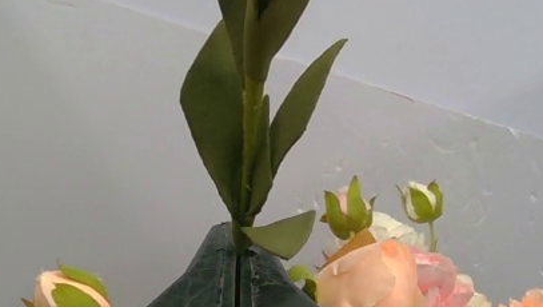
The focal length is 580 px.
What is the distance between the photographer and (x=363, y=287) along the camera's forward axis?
10.48 inches

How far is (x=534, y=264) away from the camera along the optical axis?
0.49 meters

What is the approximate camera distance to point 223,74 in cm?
12.4

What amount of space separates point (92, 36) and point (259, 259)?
44.4 cm

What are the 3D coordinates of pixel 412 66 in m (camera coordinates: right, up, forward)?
(0.120, 0.074, 0.499)

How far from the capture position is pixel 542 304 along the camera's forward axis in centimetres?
31.3

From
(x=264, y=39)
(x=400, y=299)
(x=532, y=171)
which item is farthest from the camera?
(x=532, y=171)

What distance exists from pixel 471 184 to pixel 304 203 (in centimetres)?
14.3

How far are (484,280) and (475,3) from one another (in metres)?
0.24

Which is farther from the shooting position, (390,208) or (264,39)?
(390,208)

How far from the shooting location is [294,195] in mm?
504

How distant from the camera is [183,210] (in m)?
0.51

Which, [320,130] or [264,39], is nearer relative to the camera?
[264,39]

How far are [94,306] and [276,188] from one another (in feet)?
1.04

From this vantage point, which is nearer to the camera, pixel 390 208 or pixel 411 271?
pixel 411 271

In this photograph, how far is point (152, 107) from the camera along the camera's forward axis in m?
0.51

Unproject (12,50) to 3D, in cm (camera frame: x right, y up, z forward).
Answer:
(-23.5, 9.3, 51.7)

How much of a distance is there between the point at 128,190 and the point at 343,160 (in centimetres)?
19.2

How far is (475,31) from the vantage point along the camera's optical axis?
1.626ft

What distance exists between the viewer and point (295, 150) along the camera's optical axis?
504 mm

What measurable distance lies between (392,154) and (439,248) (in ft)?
0.30

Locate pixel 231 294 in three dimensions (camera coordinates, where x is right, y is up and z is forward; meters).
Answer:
(-0.007, -0.025, 0.100)

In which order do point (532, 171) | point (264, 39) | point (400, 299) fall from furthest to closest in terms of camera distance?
point (532, 171)
point (400, 299)
point (264, 39)
